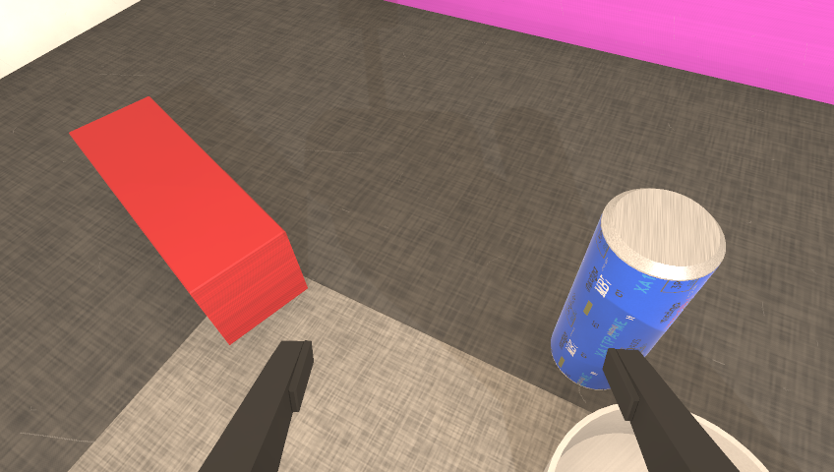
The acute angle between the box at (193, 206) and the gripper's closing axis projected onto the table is 45 degrees.
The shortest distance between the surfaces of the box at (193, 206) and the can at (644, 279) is 0.18 meters.
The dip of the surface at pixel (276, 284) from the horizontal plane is 90 degrees.
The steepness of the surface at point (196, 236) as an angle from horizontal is 0 degrees.
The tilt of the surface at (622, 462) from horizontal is 0 degrees.
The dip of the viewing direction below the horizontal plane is 52 degrees.
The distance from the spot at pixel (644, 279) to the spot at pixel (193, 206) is 0.27 meters.
